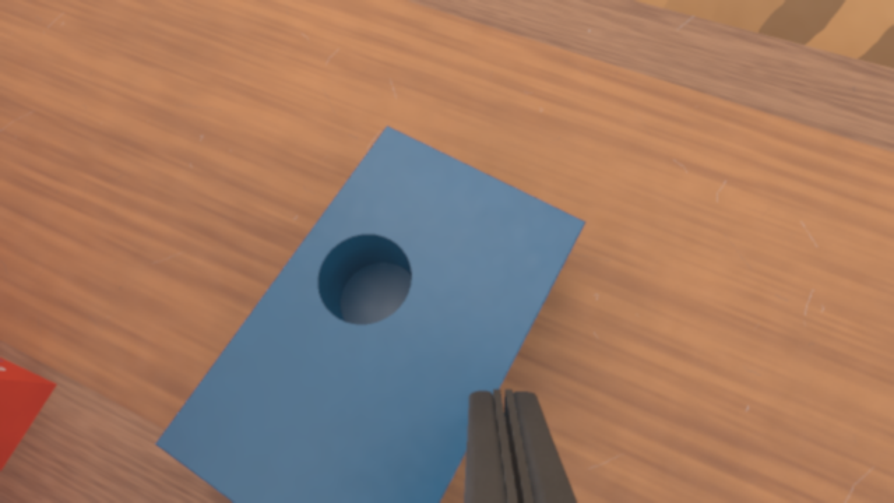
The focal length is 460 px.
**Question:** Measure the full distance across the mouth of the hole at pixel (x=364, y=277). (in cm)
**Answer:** 2.9 centimetres

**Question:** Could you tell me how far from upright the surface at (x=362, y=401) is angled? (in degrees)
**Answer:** 90 deg

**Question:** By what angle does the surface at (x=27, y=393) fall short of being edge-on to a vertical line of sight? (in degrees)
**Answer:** 0 deg

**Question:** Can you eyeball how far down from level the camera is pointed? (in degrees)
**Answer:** 70 deg

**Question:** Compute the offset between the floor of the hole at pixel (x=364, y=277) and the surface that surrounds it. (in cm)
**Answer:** 2.8 centimetres

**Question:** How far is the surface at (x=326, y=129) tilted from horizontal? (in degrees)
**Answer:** 0 deg

